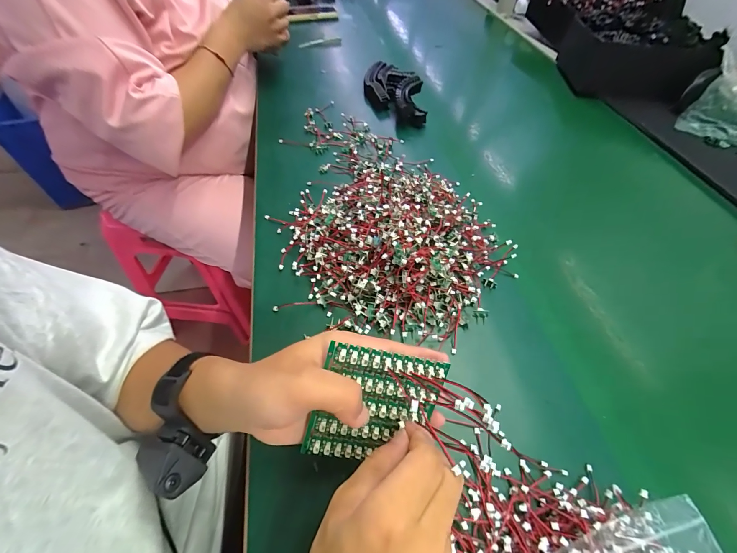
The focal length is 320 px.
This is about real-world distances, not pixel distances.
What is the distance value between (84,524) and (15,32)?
57.7cm

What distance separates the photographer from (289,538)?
24.0 cm

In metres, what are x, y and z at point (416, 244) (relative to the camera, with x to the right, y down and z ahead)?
(0.051, -0.034, 0.344)

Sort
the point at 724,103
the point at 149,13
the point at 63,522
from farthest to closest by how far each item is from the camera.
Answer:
the point at 724,103, the point at 149,13, the point at 63,522

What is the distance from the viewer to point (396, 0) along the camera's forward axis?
164.6 centimetres

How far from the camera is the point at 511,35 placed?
1.020m

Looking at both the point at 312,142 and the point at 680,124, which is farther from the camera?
the point at 680,124

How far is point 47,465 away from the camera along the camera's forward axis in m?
0.205

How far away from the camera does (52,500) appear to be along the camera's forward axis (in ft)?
0.682

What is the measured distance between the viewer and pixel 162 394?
0.250 m

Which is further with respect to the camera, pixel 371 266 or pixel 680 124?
pixel 680 124

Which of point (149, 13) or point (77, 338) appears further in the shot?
point (149, 13)

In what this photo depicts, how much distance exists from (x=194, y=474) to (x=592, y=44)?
0.982 m

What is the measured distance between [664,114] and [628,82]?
0.109m

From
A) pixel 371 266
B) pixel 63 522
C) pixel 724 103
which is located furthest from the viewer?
pixel 724 103

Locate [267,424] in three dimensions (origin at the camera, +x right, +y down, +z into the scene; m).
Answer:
(-0.064, 0.095, 0.207)

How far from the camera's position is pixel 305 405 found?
0.632 ft

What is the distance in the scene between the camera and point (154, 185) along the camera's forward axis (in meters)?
0.627

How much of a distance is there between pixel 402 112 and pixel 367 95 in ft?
0.355

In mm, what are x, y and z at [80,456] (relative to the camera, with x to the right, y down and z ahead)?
(-193, 120, 217)

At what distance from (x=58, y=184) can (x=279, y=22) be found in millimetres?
1369

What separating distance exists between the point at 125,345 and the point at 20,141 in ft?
5.289

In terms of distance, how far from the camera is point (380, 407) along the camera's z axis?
221mm
